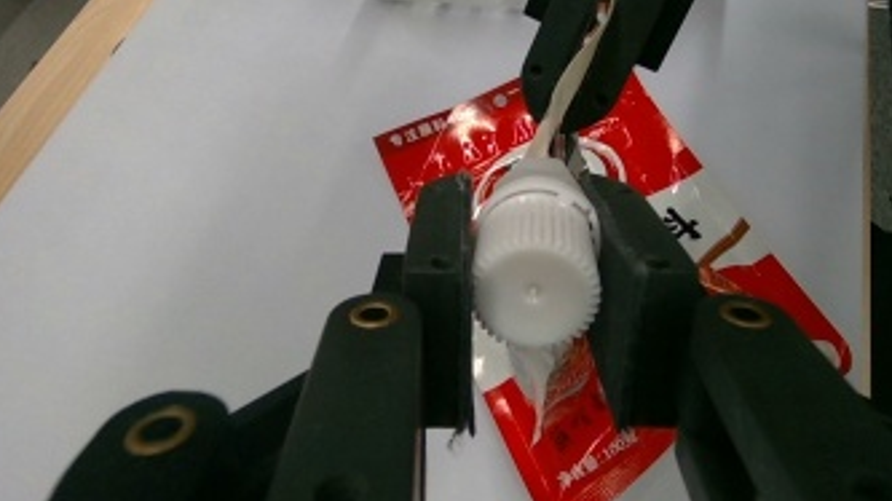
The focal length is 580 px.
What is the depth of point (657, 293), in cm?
7.3
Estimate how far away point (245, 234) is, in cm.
33.4
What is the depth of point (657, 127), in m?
0.326
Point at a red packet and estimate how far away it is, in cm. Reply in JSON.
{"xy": [582, 459], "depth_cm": 23.5}
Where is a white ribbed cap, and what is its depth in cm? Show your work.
Pixel: (537, 247)
Opposite edges: (475, 253), (596, 253)
Size in the image = 596 - 475 = 121 px
Real size ~ 1.8 cm
Depth = focal length * real size / size in the image = 580 * 1.8 / 121 = 8.6 cm
